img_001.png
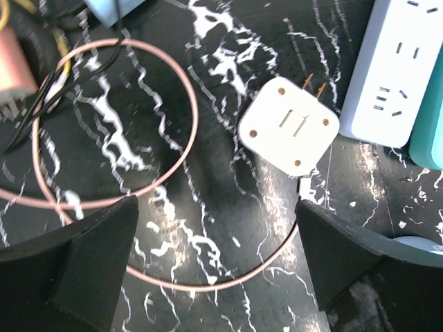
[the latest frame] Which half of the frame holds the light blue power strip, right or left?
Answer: right
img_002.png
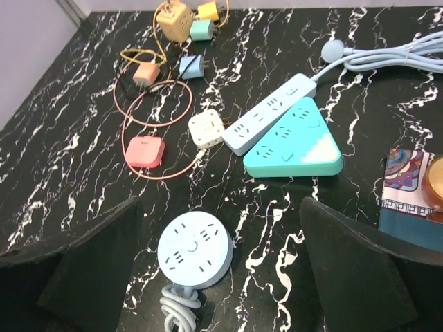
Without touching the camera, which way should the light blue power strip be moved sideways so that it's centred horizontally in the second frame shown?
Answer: left
